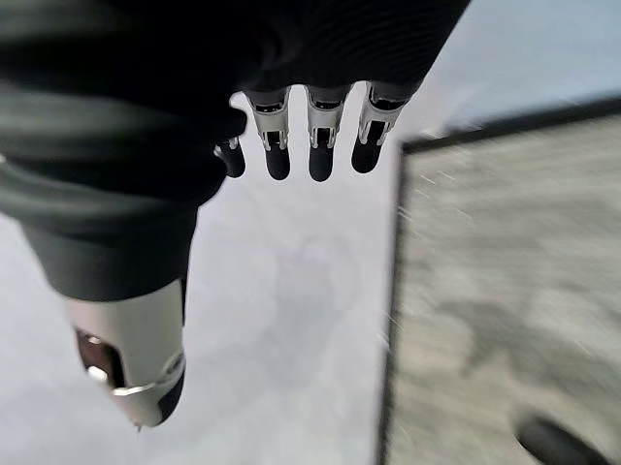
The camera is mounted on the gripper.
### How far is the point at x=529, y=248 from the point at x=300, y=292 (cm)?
42.1 cm.

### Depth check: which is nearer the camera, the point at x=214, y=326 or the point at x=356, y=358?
The point at x=214, y=326.

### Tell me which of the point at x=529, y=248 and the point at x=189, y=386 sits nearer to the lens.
The point at x=189, y=386.

